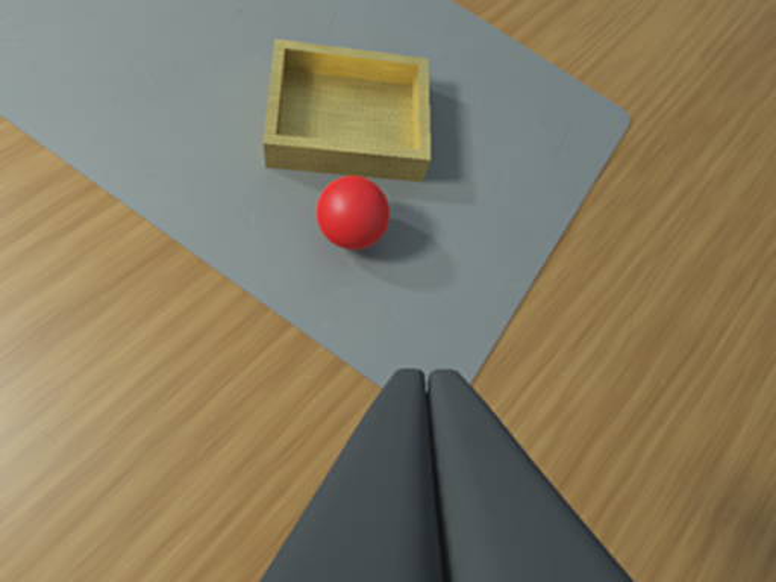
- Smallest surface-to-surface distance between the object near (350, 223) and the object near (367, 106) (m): 0.017 m
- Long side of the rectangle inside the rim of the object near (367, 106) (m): 0.082 m
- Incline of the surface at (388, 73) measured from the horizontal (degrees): 89 deg
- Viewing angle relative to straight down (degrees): 23 deg
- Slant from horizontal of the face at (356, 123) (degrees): 0 deg
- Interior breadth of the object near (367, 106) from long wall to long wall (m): 0.063 m
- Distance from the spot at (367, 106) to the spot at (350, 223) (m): 0.103 m
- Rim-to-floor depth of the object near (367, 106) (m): 0.017 m
